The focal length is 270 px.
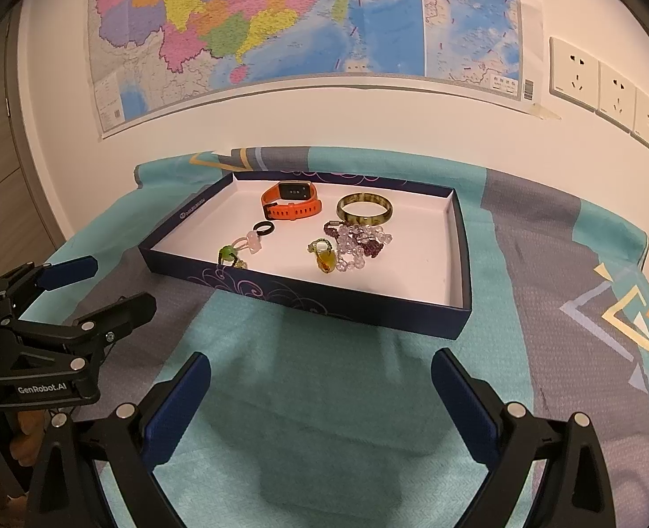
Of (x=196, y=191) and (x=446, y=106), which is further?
(x=196, y=191)

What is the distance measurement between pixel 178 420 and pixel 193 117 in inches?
20.00

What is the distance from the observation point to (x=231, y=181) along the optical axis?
36.0cm

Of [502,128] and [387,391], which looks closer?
[387,391]

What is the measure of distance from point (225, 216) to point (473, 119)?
0.347 metres

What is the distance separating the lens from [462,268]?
19.3 centimetres

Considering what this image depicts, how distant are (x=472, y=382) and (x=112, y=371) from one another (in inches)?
9.31

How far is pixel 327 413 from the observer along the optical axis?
0.137 meters

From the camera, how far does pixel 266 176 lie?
349 millimetres

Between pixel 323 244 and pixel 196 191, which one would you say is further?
pixel 196 191

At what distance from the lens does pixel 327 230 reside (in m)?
0.268

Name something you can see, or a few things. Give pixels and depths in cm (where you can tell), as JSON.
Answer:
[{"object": "orange watch", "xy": [290, 202]}, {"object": "black ring", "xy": [264, 228]}, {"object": "amber pendant", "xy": [327, 260], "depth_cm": 22.2}, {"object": "mottled green-brown bangle", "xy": [364, 209]}, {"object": "dark blue shallow box", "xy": [318, 298], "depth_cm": 18.2}]

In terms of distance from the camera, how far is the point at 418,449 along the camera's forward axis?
0.375 feet

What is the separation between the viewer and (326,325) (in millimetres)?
187

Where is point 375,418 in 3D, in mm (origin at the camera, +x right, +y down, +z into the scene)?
(29, 85, 132)

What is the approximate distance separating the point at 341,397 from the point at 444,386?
0.071 m

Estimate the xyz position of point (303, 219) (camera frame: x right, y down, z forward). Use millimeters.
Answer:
(-23, -48, 293)

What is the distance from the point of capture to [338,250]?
240mm
